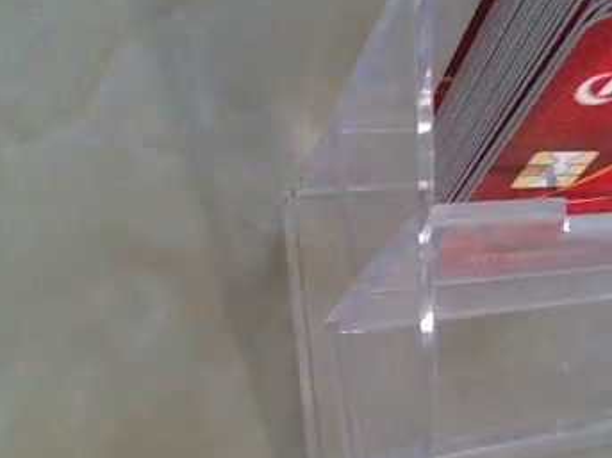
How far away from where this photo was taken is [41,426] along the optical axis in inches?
5.09

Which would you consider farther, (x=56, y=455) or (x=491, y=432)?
(x=491, y=432)

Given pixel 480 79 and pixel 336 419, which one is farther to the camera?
pixel 336 419

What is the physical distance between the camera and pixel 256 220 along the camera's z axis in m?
0.145

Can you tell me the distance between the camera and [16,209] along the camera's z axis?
13.3 centimetres

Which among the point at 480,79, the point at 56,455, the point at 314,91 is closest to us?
the point at 480,79

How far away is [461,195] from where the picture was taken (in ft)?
0.345

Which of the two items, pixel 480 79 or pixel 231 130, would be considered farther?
pixel 231 130

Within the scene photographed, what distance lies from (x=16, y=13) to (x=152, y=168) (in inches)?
1.40

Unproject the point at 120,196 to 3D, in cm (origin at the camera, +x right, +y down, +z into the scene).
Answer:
(-3.5, -0.6, 13.8)

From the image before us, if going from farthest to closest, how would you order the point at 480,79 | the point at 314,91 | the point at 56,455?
the point at 314,91
the point at 56,455
the point at 480,79

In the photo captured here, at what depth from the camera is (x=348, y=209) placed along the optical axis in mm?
143

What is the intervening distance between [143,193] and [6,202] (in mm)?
24

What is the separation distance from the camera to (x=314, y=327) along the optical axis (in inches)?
5.75

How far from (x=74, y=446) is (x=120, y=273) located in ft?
0.109

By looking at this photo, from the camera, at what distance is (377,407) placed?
14.8 cm

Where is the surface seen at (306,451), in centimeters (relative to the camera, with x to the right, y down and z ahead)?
(0.0, 4.6, 14.2)

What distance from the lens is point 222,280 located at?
142 mm

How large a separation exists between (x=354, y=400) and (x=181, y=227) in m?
0.050

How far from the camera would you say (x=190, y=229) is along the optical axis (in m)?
0.141

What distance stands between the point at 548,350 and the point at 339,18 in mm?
89

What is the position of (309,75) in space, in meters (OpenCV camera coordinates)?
(0.001, -0.032, 0.152)
